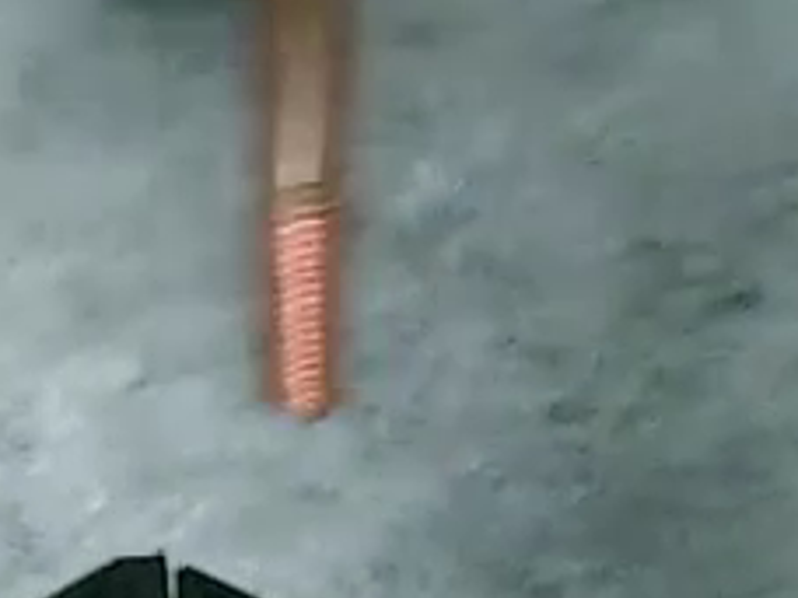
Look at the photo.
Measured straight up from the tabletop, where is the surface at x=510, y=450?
Measured up from the tabletop, the surface at x=510, y=450 is at 0.0 centimetres.

